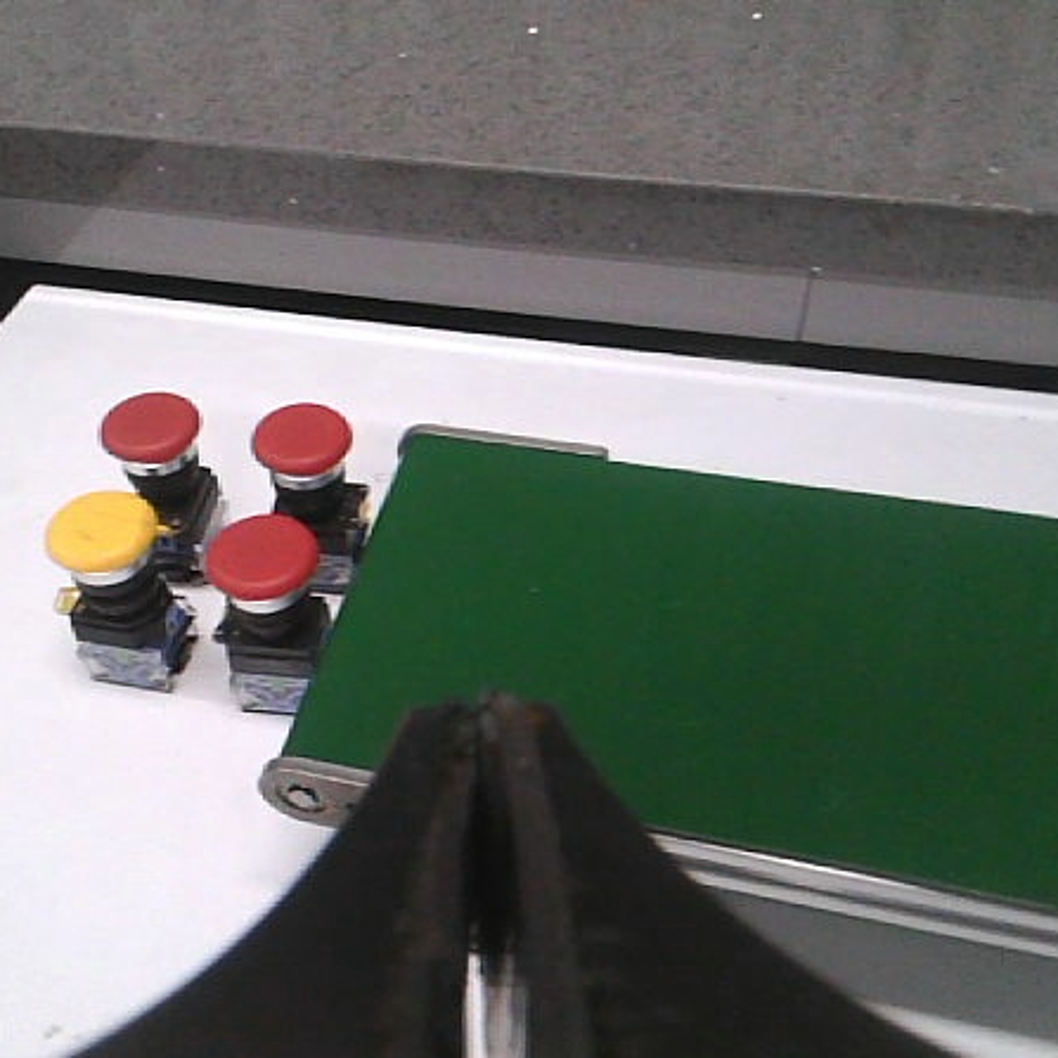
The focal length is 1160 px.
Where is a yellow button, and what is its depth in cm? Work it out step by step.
Position in the image: (102, 531)
Opposite edges: (49, 538), (155, 527)
Apparent size = √((155 - 49)² + (538 - 527)²) = 107 px
Actual size ≈ 3.5 cm
Distance = focal length · actual size / apparent size = 1160 · 3.5 / 107 = 37.9 cm
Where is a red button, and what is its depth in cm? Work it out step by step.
Position in the image: (150, 427)
Opposite edges: (102, 428), (197, 428)
Apparent size = 197 - 102 = 95 px
Actual size ≈ 3.6 cm
Distance = focal length · actual size / apparent size = 1160 · 3.6 / 95 = 44.0 cm
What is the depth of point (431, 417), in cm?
55.3
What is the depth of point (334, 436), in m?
0.434
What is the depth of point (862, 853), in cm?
31.5
